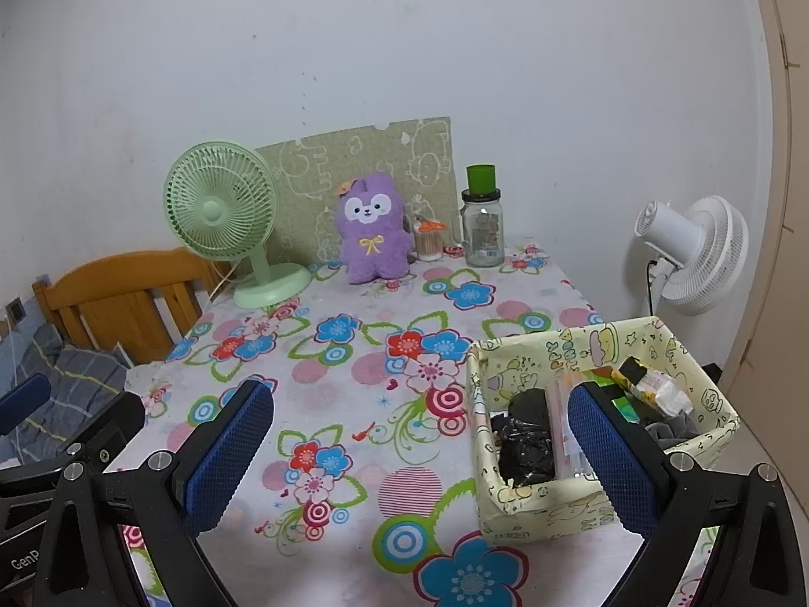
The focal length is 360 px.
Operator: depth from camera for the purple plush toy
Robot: about 655 mm
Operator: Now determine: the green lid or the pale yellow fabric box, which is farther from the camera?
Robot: the green lid
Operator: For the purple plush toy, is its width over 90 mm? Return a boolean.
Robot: true
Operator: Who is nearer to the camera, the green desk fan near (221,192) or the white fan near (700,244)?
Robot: the green desk fan
